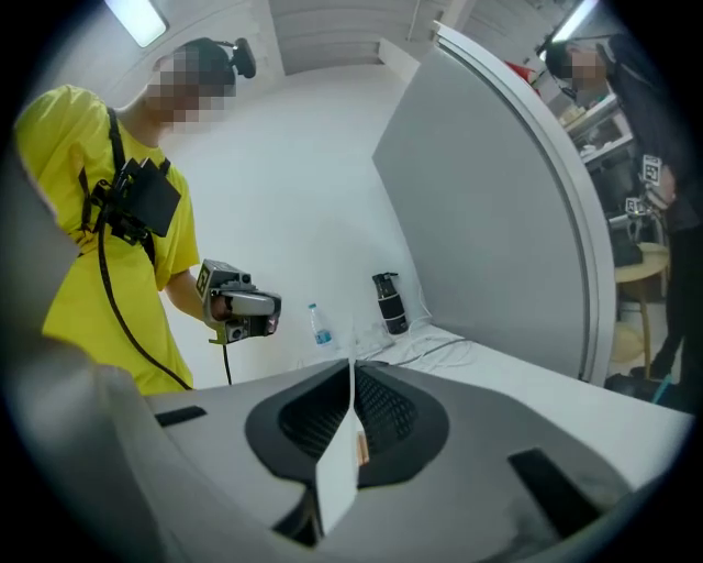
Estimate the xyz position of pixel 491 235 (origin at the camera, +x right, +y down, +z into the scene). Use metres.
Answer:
(0.309, -0.099, 0.301)

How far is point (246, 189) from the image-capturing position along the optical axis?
0.68 metres

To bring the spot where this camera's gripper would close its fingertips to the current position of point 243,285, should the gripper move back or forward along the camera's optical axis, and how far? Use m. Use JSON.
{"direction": "forward", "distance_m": 0.178}

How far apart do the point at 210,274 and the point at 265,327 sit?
0.447 feet

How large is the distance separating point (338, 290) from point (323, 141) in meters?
0.79

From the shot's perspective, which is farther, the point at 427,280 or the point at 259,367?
the point at 259,367

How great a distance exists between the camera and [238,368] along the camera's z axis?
0.63m

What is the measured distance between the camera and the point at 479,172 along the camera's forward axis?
0.887 feet

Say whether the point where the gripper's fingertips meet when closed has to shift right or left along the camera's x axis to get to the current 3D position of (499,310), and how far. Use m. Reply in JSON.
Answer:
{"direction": "right", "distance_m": 0.365}

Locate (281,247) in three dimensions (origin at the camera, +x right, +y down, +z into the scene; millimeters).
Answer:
(-307, -140, 676)

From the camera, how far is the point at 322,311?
0.67 m

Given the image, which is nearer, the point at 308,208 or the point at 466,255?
the point at 466,255

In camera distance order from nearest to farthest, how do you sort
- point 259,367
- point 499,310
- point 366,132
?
point 499,310, point 259,367, point 366,132

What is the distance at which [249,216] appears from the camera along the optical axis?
674 millimetres

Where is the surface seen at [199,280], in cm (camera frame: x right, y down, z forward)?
(-28.8, 0.1, 24.5)

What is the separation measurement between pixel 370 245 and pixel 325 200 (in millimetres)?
290

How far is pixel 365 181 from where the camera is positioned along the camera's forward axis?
0.72m

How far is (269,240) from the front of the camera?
2.211 ft

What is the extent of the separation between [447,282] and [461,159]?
33.9cm

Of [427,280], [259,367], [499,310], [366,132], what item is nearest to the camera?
[499,310]

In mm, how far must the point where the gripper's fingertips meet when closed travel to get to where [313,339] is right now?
612

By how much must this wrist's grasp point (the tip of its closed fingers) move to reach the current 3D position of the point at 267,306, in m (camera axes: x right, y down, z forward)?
(-0.122, -0.014, 0.125)

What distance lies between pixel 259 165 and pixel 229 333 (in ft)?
2.82

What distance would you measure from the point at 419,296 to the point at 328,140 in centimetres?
91.9

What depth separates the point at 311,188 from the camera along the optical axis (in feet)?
2.30

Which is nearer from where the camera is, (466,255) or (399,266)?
(466,255)

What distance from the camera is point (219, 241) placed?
65.7 centimetres
